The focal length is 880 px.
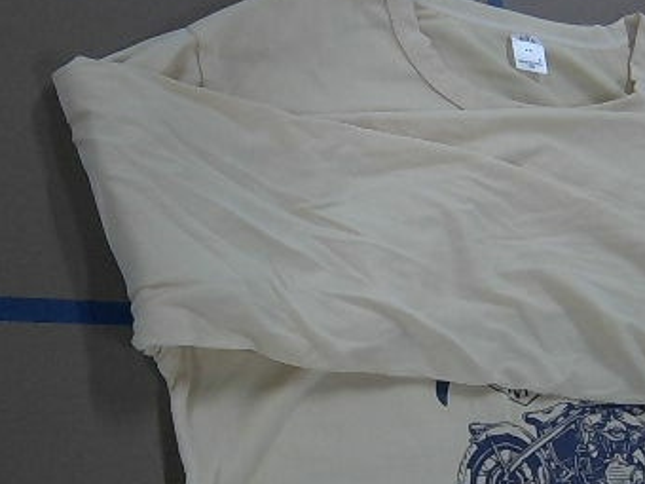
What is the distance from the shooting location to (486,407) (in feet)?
1.352

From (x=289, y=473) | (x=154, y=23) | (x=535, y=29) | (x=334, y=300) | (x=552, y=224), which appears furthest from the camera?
(x=535, y=29)

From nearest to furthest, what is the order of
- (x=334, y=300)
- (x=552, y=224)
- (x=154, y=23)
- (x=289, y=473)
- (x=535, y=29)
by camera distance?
(x=289, y=473) < (x=334, y=300) < (x=154, y=23) < (x=552, y=224) < (x=535, y=29)

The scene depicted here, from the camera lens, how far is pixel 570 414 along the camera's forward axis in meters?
0.427

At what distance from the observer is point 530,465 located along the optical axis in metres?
0.408

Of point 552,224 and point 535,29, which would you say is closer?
point 552,224

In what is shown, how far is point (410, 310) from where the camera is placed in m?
0.400

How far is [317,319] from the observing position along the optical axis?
1.258ft

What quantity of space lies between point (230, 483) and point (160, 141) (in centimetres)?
15.0

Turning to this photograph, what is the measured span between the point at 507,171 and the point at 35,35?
9.33 inches

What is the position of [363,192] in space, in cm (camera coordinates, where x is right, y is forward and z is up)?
(2.0, 42.7, 2.4)

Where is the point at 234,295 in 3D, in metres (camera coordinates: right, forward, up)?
(-0.036, 0.363, -0.022)

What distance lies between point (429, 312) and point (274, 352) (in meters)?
0.082

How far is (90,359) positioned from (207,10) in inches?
7.27

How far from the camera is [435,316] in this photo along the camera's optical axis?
0.410m

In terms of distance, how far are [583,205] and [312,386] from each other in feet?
0.622

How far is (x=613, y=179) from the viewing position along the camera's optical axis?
0.489m

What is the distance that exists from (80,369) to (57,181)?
3.24 inches

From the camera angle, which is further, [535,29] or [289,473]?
[535,29]

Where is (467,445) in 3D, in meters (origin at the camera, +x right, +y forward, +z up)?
(0.067, 0.401, -0.094)

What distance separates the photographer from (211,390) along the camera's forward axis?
370mm

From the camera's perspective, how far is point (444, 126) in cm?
46.1

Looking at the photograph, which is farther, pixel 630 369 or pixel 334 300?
pixel 630 369
